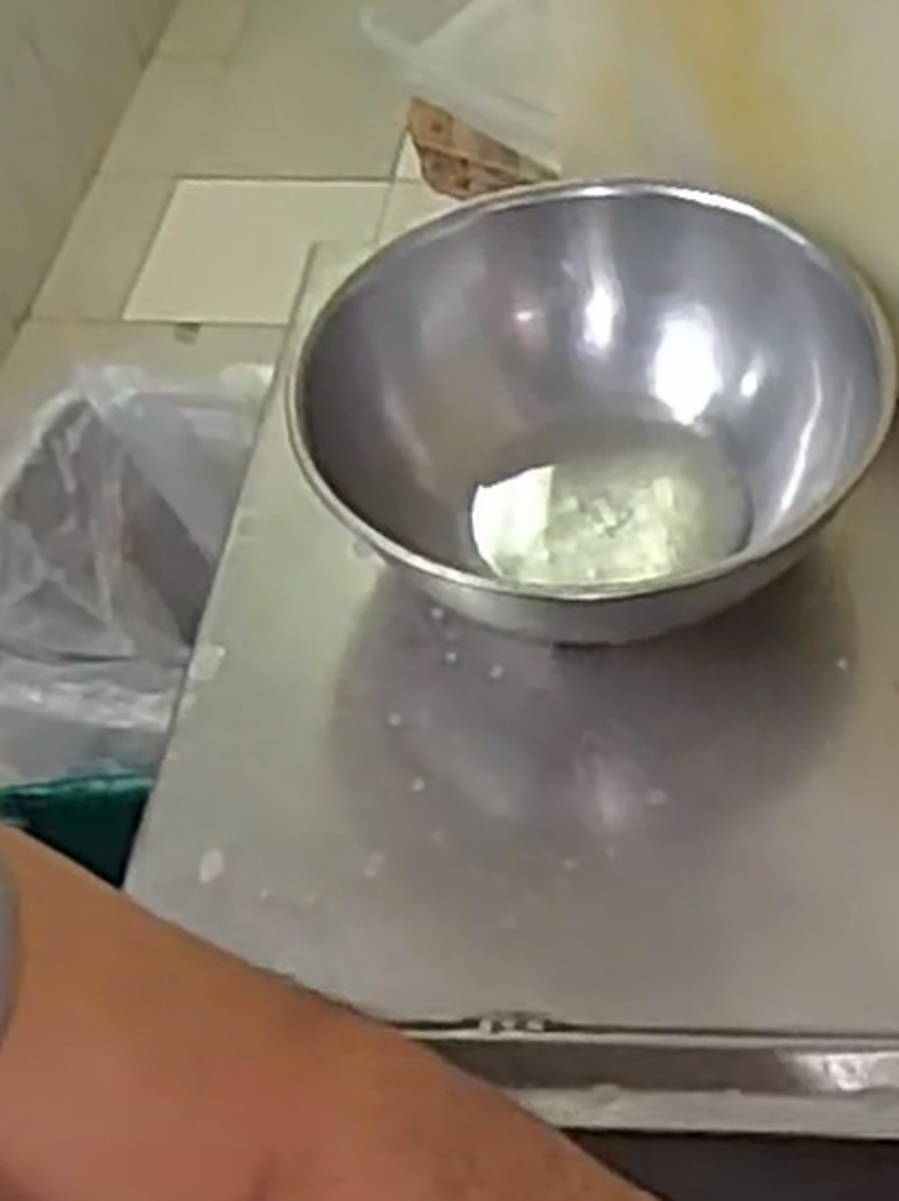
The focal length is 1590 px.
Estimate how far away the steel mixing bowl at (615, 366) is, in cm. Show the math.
Edge pixels: (287, 406), (897, 406)
Physical size ≈ 23.8 cm
Apparent size = 897 - 287 = 610 px
Depth = focal length * physical size / apparent size = 1590 * 23.8 / 610 = 62.0 cm
